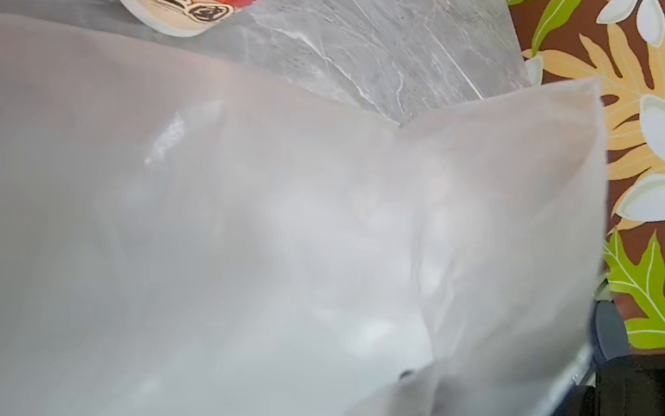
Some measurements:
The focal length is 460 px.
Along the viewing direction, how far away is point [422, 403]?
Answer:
Looks like 8.7 centimeters.
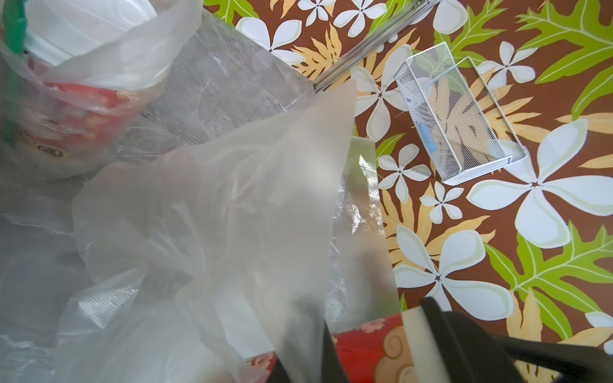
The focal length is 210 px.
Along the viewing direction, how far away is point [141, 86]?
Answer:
Looks like 15.1 centimeters.
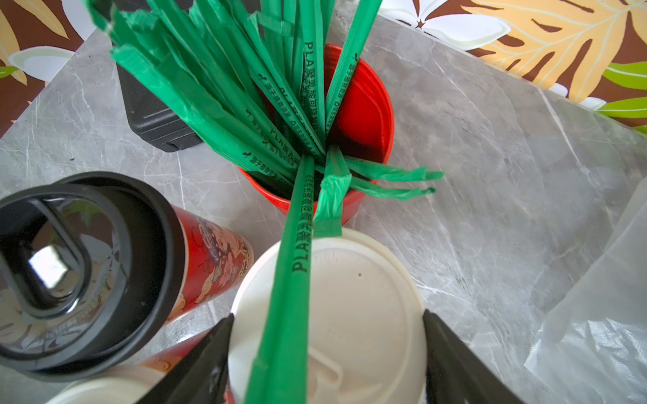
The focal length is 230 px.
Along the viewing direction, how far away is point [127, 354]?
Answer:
Looks like 10.0 centimeters.
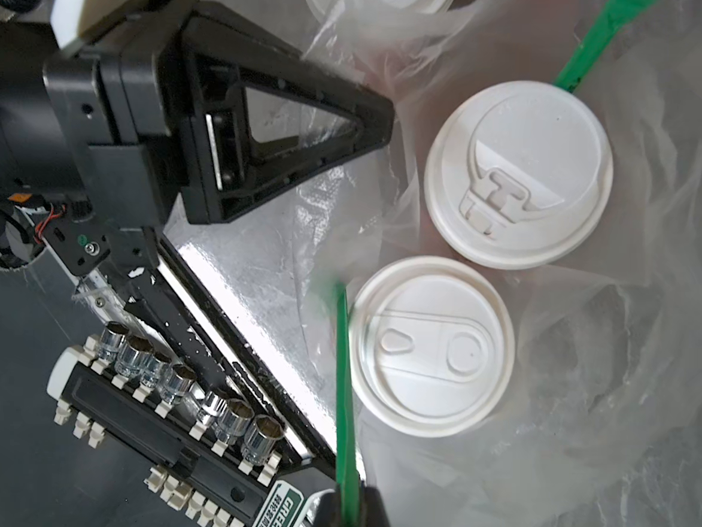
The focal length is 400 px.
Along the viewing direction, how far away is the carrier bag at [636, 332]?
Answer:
Looks like 36.9 centimeters.
